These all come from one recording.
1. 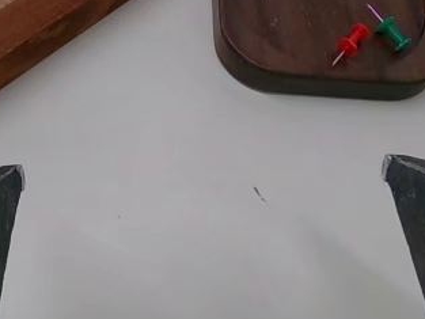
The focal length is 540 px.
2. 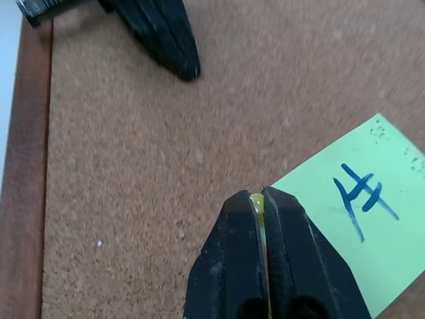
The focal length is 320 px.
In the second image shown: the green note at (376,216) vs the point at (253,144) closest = the green note at (376,216)
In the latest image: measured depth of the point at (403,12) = 22.1 cm
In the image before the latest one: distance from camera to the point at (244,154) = 18.8 cm
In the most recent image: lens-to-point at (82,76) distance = 18.2 cm
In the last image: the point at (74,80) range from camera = 18.1 cm
